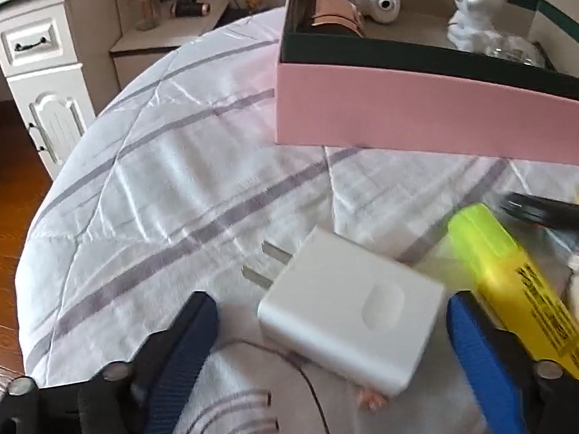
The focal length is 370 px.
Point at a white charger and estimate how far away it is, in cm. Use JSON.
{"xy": [342, 305], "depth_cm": 10.4}
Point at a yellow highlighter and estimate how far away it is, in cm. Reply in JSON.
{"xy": [510, 284], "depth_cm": 11.9}
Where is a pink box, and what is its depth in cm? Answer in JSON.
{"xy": [395, 88], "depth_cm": 16.0}
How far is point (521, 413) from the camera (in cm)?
6.0
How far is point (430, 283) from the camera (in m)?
0.110
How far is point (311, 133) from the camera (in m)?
0.176
